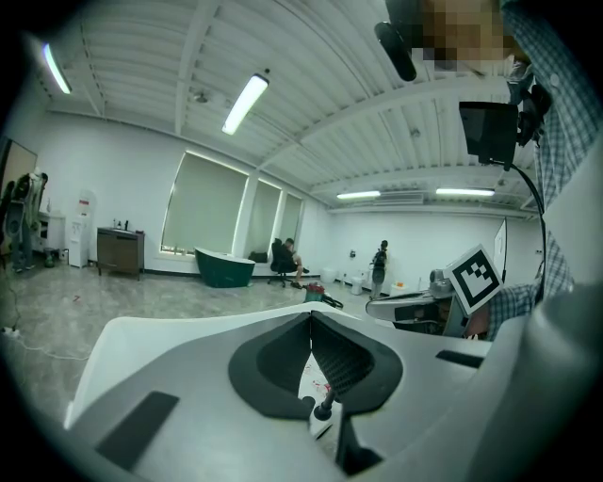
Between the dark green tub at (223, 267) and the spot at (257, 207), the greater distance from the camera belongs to the spot at (257, 207).
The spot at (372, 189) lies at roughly 3.77 m from the camera.
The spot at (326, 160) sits 2.94 m from the camera.
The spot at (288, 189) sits 4.22 m from the camera.
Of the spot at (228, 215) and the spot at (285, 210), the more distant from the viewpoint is the spot at (285, 210).
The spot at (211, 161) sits 2.77 m from the camera.
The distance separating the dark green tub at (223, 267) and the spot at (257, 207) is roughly 1.87 m.
